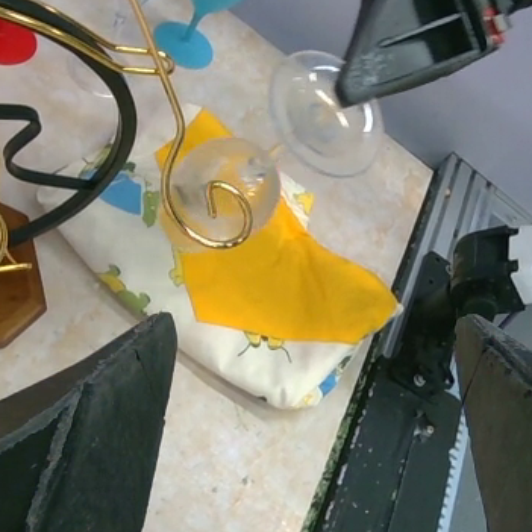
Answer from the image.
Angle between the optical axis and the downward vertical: 39°
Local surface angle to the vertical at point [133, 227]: 75°
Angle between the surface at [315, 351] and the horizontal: 17°
